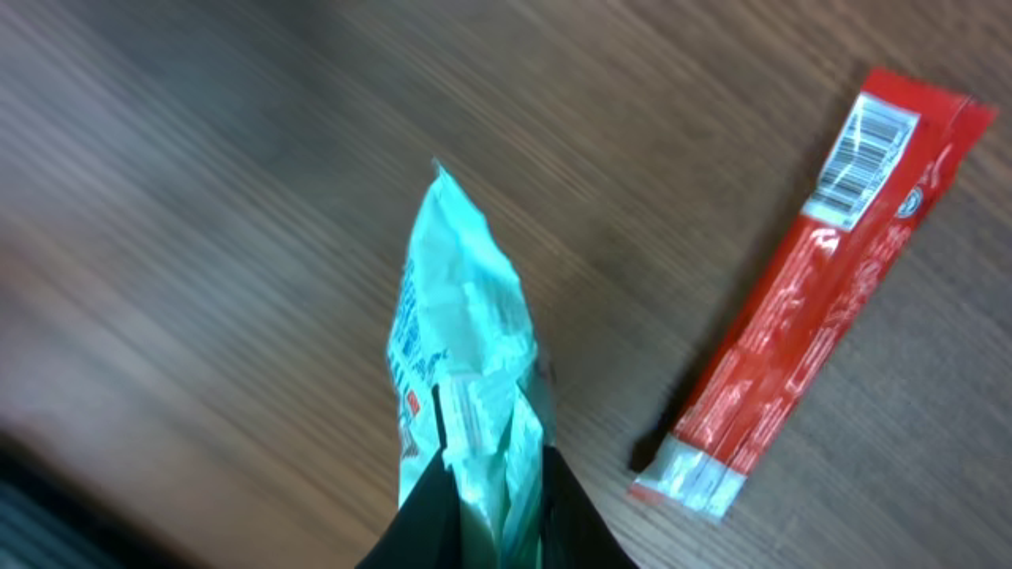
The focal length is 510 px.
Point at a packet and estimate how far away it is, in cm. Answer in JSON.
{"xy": [914, 125], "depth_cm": 13.2}
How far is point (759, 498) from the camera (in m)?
0.18
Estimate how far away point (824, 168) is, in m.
0.14
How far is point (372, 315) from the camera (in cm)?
19.1
